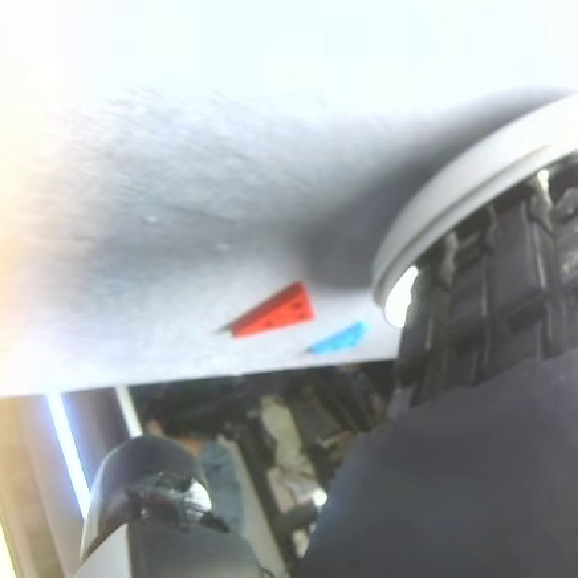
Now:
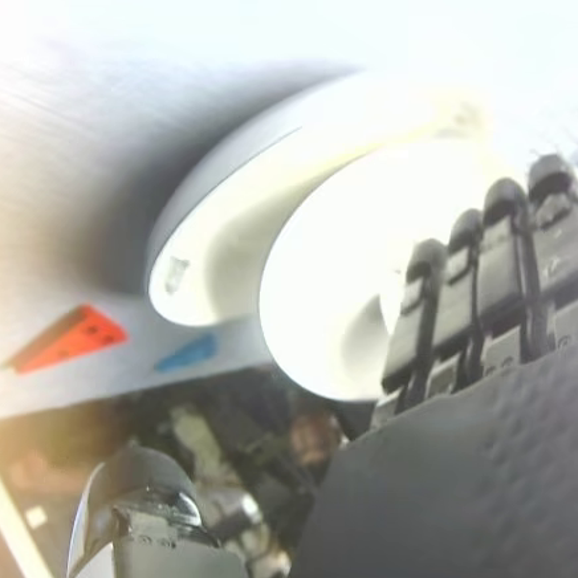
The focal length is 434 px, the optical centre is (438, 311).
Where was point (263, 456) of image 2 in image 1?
[337, 452]
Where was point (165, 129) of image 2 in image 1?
[431, 129]
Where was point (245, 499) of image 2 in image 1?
[317, 491]
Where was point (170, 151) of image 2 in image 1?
[424, 150]
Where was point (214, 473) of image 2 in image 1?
[292, 463]
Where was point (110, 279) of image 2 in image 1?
[327, 261]
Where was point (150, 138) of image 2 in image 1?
[417, 137]
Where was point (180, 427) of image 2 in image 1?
[268, 415]
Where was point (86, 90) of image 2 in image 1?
[401, 90]
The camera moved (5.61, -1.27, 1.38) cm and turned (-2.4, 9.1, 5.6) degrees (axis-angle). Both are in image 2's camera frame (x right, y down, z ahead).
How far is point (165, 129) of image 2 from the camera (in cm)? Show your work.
Match in image 1: (431, 129)
Lens distortion: small
Without the rotation = (431, 129) rotated by (2.4, -9.1, -5.6) degrees = (341, 109)
Shift in x = 341 - 165 = 176 px
Pixels from centre = 341 - 438 = -97 px
Depth = (focal length * move right - pixels from centre * move ahead) / shift = (434 * 5.61 - (-97) * 1.38) / 176 = (2434.74 - (-133.86)) / 176 = 2568.6 / 176 = 14.6 cm
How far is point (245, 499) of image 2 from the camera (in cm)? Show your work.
Match in image 1: (317, 491)
Lens distortion: small
Without the rotation = (317, 491) rotated by (2.4, -9.1, -5.6) degrees = (260, 494)
Shift in x = 260 - 245 = 15 px
Pixels from centre = 260 - 438 = -178 px
Depth = (focal length * move right - pixels from centre * move ahead) / shift = (434 * 5.61 - (-178) * 1.38) / 15 = (2434.74 - (-245.64)) / 15 = 2680.38 / 15 = 178.7 cm
